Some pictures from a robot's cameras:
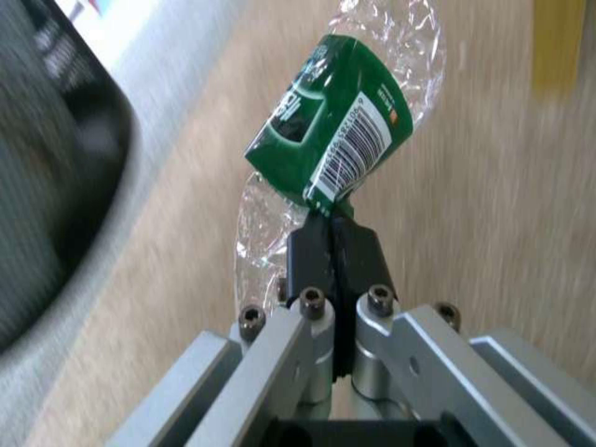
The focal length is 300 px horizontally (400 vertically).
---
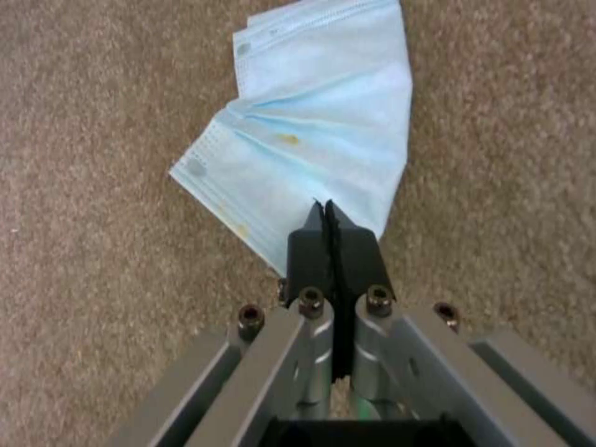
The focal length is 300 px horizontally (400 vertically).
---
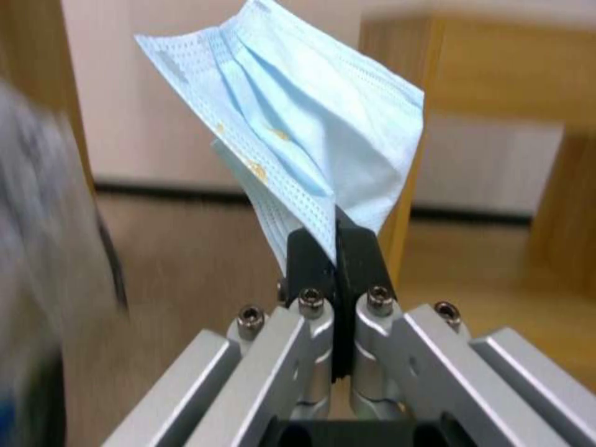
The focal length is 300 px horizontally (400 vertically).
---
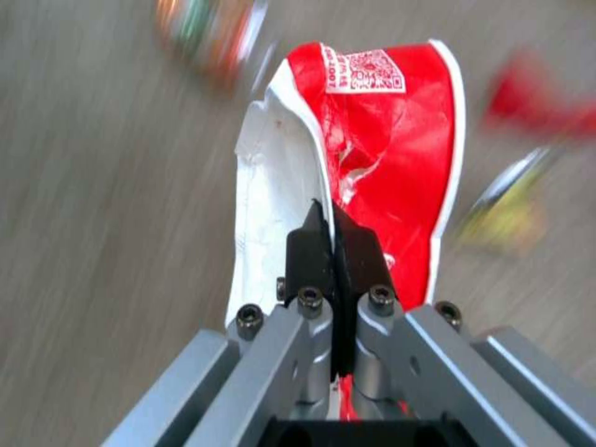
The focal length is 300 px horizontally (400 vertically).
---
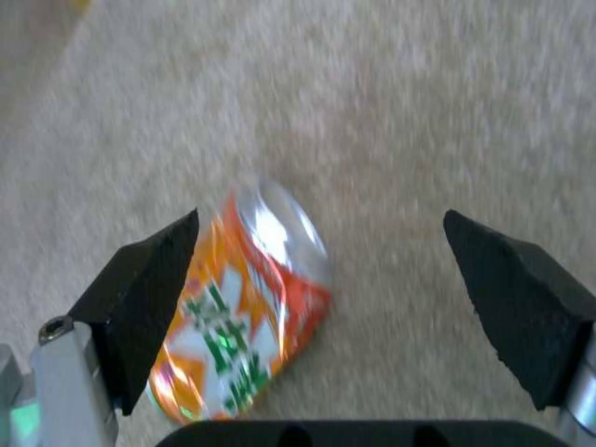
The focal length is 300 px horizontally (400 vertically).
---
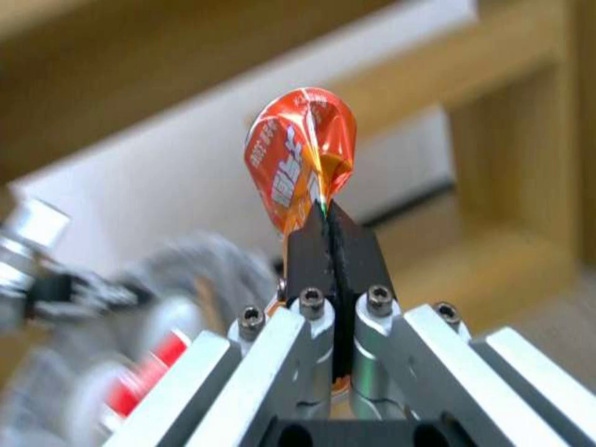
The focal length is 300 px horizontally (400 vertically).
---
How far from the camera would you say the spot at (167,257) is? Somewhere near 390 millimeters.
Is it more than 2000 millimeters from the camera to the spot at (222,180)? no
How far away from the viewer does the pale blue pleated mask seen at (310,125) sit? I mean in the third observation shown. Approximately 146 millimeters.
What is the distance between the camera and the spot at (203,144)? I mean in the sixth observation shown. Roughly 1058 millimeters from the viewpoint.
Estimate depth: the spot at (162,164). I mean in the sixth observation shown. Estimated at 1058 millimeters.
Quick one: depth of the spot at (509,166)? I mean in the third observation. 1009 millimeters.
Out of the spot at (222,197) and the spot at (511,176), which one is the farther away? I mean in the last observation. The more distant is the spot at (222,197).
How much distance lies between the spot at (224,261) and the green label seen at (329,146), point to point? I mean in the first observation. Approximately 269 millimeters.
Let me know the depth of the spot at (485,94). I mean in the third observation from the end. Looks like 354 millimeters.
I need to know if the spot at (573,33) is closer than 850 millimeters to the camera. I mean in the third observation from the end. yes
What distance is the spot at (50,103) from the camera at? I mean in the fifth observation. The camera is 411 millimeters from the spot at (50,103).
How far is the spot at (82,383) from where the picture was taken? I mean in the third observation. It's about 527 millimeters away.
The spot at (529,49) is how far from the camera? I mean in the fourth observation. Its depth is about 377 millimeters.
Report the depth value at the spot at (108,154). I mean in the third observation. About 1008 millimeters.
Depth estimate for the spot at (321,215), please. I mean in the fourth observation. The camera is 133 millimeters from the spot at (321,215).
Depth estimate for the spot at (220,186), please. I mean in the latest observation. It's about 1098 millimeters away.
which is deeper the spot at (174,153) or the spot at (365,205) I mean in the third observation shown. The spot at (174,153), by depth.
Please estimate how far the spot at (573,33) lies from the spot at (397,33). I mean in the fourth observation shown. Looks like 261 millimeters.
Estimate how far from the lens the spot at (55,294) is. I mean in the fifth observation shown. Roughly 323 millimeters from the viewpoint.
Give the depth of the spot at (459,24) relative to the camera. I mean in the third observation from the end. About 367 millimeters.
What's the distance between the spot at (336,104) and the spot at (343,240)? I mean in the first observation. Roughly 44 millimeters in a straight line.
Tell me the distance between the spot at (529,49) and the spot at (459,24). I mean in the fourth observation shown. Looks like 96 millimeters.
